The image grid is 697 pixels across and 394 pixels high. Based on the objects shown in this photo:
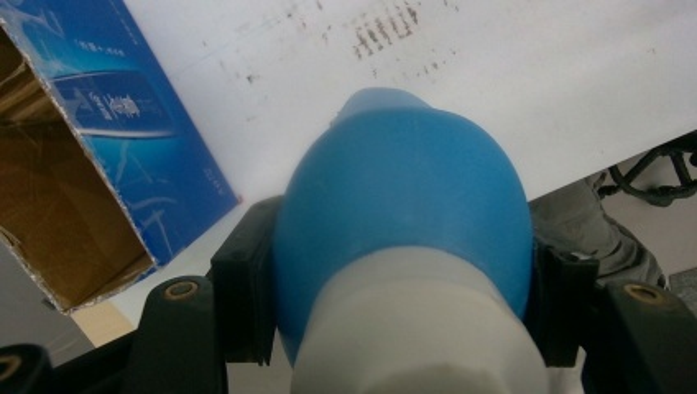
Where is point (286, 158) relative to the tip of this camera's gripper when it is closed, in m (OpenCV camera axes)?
(-0.079, -0.051, 0.289)

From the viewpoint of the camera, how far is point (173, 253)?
0.901 ft

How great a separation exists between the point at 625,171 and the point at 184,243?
3.637ft

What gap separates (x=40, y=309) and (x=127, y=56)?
1338 mm

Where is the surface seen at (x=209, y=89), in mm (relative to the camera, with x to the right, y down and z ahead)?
(-150, -117, 383)

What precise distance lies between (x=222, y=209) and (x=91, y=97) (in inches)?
6.09

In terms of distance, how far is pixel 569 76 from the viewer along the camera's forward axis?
373 mm

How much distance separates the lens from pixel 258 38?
369 millimetres

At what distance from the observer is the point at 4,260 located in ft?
3.832

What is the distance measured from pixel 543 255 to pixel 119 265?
36.8cm

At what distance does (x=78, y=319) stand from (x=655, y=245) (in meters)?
1.413

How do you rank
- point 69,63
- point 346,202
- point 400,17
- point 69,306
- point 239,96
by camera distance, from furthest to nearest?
point 239,96 → point 400,17 → point 69,306 → point 69,63 → point 346,202

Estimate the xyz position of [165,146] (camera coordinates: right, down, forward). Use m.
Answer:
(-0.166, -0.046, 0.321)

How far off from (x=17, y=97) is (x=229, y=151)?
18.0 cm

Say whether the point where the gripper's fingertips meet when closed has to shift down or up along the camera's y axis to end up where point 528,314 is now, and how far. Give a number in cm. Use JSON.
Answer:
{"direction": "down", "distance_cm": 2.0}

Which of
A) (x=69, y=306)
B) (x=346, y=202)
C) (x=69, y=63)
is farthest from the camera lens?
(x=69, y=306)

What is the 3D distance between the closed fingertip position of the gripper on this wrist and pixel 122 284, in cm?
24.9

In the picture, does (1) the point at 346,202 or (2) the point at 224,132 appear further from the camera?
(2) the point at 224,132

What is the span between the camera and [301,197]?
0.081 meters

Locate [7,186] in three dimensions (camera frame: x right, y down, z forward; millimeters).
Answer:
(-264, -9, 273)

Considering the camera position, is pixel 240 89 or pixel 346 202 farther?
pixel 240 89

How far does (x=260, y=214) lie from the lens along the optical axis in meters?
0.096

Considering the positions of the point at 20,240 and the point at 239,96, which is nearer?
the point at 20,240

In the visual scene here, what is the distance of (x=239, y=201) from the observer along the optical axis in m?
0.416

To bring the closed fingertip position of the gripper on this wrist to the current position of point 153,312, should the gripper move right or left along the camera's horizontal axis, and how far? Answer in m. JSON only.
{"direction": "left", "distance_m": 0.044}

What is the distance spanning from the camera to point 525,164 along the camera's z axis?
0.400 meters

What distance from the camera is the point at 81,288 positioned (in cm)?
29.3
